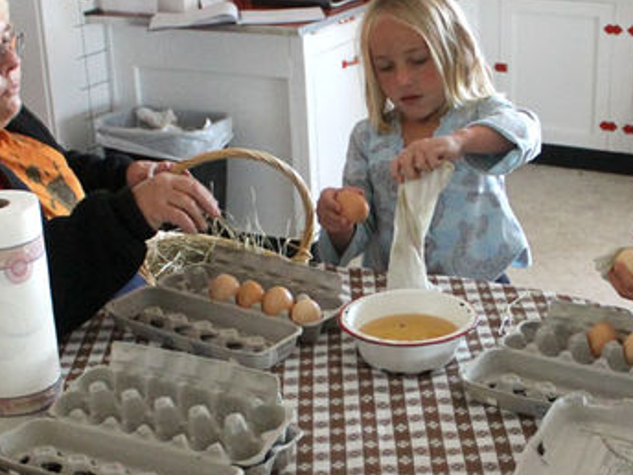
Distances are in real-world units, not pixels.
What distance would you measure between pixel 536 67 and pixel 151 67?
1684 mm

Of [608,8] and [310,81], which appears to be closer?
[310,81]

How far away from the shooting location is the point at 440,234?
2178 mm

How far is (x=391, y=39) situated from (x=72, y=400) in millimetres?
966

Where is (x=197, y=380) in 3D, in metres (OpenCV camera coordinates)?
(-0.15, 0.19, 1.50)

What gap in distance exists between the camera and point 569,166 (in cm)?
486

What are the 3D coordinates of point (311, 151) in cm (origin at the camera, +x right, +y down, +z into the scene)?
(-1, -28, 371)

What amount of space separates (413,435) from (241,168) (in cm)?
255

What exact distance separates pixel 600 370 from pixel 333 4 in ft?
8.16

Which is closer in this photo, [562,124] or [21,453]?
[21,453]

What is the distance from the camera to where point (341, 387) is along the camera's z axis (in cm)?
155

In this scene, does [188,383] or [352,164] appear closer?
[188,383]

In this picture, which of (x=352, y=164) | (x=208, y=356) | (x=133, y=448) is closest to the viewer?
(x=133, y=448)

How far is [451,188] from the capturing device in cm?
219

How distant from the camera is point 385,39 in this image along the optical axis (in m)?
2.10

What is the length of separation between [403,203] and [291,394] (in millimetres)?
427

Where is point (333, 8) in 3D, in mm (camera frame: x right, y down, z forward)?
(58, -745, 3735)

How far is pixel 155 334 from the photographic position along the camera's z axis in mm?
1668

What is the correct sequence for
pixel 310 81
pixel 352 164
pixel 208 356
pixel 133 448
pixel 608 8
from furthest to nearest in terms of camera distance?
pixel 608 8 > pixel 310 81 > pixel 352 164 > pixel 208 356 > pixel 133 448

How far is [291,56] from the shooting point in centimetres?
361

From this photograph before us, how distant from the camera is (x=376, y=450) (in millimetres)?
1398

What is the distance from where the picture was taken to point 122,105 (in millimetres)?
3942

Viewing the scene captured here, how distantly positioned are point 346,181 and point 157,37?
1.71 m
